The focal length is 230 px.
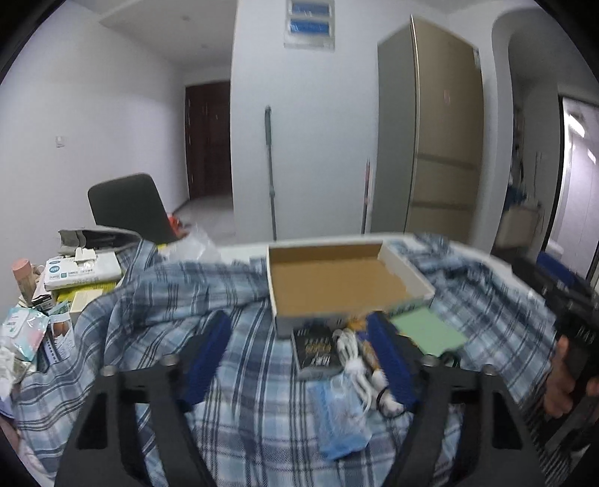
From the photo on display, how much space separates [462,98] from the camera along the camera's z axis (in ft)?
2.590

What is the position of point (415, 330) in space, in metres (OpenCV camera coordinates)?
(0.149, 0.099, 0.256)

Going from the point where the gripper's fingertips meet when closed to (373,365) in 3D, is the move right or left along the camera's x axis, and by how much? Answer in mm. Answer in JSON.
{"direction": "right", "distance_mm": 77}

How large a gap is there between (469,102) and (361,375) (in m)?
1.427

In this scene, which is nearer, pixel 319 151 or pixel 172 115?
pixel 319 151

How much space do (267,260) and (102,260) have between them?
0.337 metres

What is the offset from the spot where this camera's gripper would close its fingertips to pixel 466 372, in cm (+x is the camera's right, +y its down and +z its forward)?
(6.2, 0.9, -7.1)

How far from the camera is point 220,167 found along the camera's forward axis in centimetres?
362.0

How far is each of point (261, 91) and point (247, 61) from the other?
0.249 meters

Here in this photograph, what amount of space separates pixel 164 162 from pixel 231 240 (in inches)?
67.26

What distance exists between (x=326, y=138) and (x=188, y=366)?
147.7cm

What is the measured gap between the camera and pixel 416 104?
83.9cm

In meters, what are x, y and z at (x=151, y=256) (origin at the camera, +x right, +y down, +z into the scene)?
(-0.294, 0.006, 0.389)

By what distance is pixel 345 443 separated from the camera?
145 mm

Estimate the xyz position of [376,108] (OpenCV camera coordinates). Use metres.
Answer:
(0.508, -0.951, 1.245)

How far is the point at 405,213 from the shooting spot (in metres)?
1.125

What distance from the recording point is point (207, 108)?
313.0cm

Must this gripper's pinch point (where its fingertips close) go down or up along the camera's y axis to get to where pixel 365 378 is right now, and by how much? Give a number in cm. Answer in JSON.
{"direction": "down", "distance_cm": 9.5}

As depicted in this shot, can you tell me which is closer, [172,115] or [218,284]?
[218,284]

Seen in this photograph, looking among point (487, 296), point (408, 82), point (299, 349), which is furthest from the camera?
point (408, 82)

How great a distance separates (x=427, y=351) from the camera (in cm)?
21.5

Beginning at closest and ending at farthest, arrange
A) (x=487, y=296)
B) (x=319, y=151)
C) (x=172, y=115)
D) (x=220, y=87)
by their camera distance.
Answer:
(x=487, y=296), (x=319, y=151), (x=172, y=115), (x=220, y=87)

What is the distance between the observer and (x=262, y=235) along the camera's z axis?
5.066 ft

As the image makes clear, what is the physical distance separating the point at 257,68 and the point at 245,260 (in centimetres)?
129.0

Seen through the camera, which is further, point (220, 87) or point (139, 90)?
point (220, 87)

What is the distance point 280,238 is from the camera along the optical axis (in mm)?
1570

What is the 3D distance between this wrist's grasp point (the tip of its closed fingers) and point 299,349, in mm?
134
